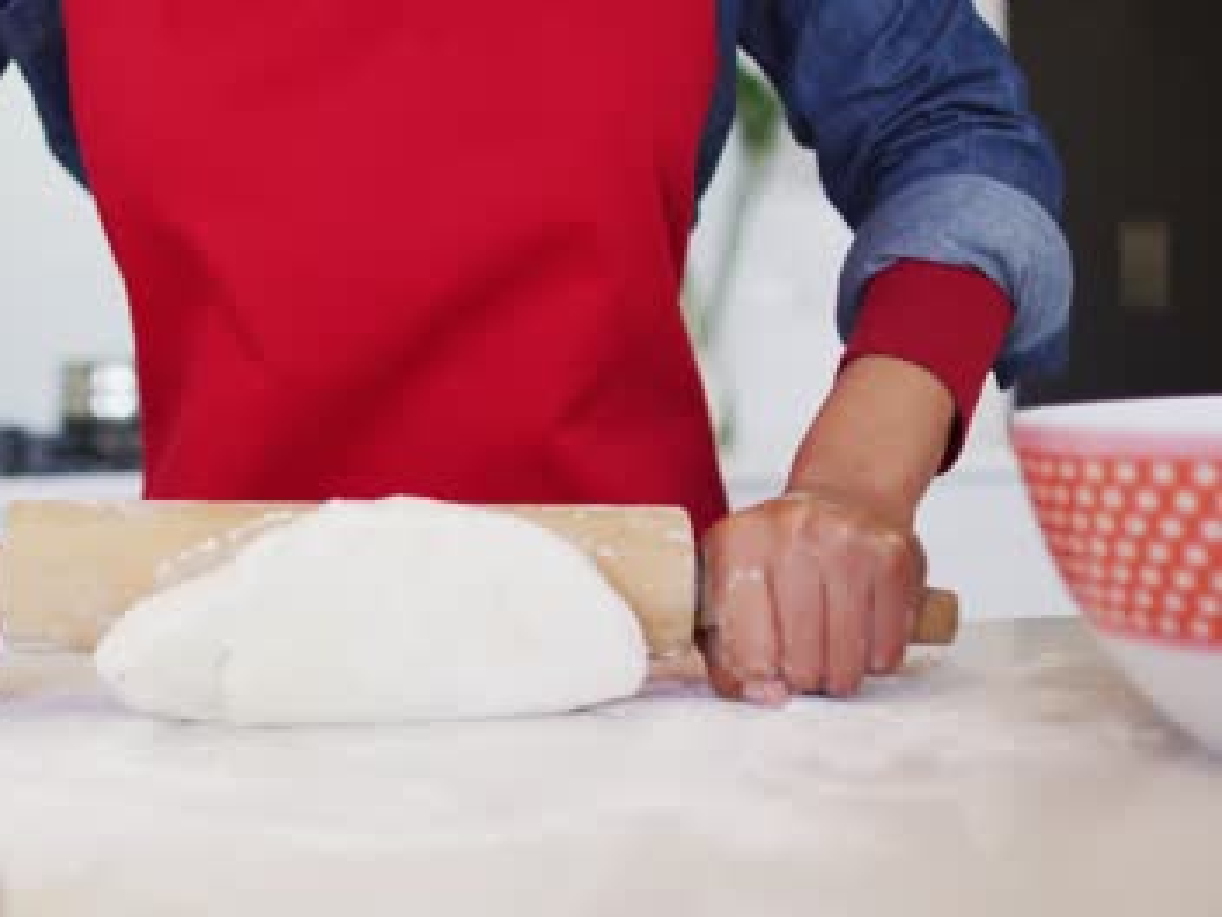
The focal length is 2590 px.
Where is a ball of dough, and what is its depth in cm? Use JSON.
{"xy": [380, 623], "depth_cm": 88.1}
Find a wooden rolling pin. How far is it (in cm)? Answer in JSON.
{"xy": [182, 543], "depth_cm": 91.9}
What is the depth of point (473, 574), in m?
0.89
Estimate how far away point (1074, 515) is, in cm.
79.6
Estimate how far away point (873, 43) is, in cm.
120.9
